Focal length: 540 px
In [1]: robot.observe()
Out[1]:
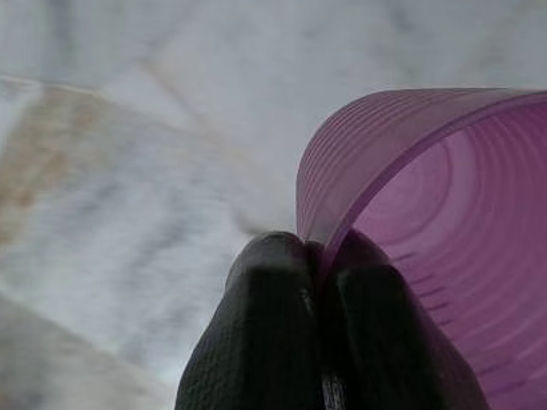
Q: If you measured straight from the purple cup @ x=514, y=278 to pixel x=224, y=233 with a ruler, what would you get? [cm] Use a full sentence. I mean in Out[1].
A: Measured in 3D, the distance from the purple cup @ x=514, y=278 to pixel x=224, y=233 is 60.1 cm.
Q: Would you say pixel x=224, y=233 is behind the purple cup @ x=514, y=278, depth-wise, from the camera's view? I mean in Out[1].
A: Yep
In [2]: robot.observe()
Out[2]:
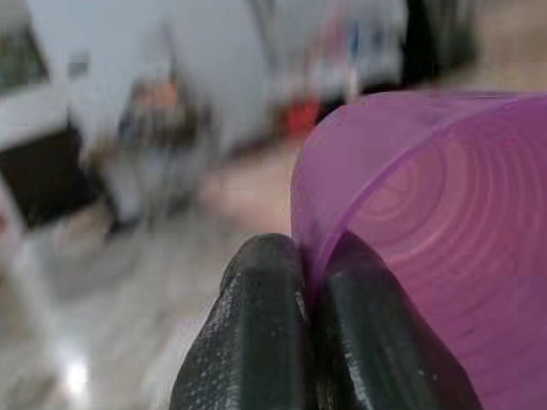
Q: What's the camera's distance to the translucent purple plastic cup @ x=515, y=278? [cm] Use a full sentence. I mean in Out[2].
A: The photo places the translucent purple plastic cup @ x=515, y=278 at a depth of 13.7 cm.
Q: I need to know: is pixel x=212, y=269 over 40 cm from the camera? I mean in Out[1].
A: Yep
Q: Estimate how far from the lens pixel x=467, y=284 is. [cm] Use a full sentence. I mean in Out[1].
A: Pixel x=467, y=284 is at a depth of 15.6 cm.
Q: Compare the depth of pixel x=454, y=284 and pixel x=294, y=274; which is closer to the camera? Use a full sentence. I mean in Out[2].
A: Between pixel x=454, y=284 and pixel x=294, y=274, the lens is nearest to pixel x=294, y=274.
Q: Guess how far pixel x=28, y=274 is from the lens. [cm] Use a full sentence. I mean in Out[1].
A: The camera's distance to pixel x=28, y=274 comes out to 81.4 cm.
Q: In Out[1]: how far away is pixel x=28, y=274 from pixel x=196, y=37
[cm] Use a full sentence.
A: The real-world distance between pixel x=196, y=37 and pixel x=28, y=274 is approximately 43.7 cm.
